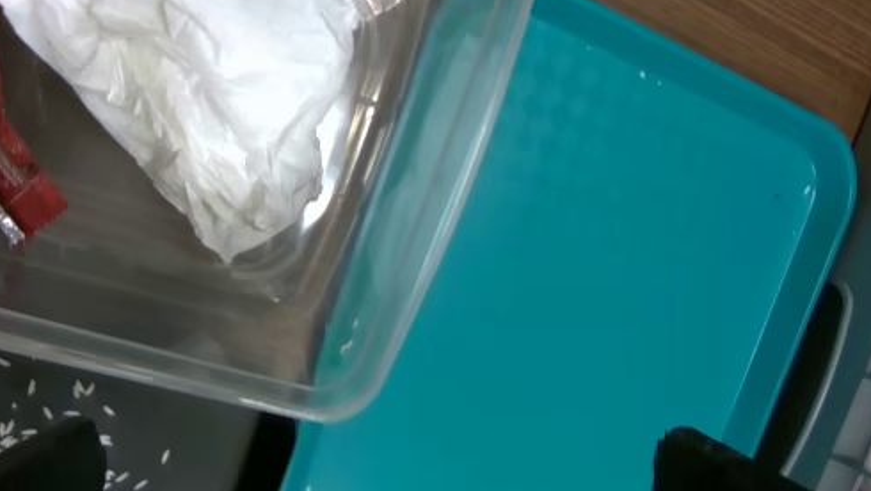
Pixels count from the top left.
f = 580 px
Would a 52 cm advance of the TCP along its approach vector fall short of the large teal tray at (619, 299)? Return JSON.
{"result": false}
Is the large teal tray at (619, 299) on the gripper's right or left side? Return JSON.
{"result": "right"}
